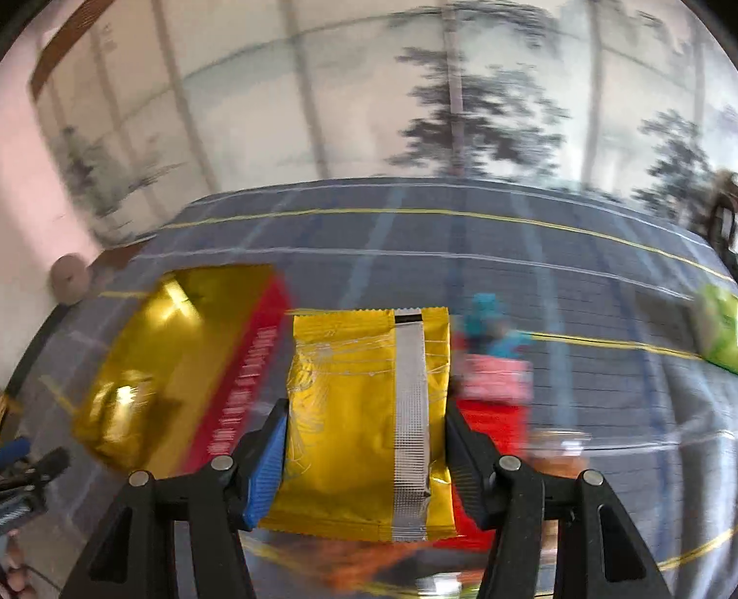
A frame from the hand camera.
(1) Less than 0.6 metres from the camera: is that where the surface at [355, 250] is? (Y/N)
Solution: Y
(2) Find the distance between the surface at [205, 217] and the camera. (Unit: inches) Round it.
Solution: 22 inches
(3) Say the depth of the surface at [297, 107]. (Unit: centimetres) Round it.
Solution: 87 centimetres
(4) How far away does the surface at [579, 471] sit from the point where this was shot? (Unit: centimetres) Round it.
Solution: 14 centimetres
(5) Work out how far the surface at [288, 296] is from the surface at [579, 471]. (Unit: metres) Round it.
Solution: 0.32 metres
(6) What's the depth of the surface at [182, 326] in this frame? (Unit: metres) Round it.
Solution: 0.31 metres
